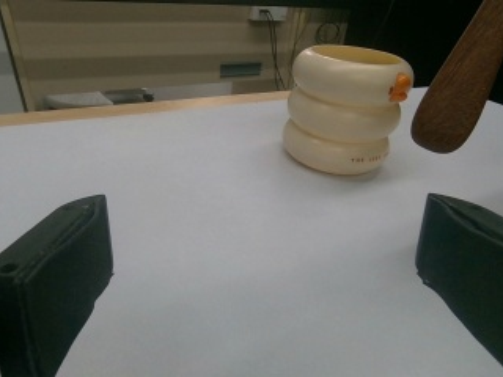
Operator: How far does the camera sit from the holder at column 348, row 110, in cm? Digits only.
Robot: 28.0
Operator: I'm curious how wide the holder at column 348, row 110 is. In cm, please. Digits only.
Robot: 9.6
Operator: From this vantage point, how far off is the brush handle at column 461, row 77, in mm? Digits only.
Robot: 178
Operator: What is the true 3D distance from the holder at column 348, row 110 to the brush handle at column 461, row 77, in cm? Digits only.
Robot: 10.5
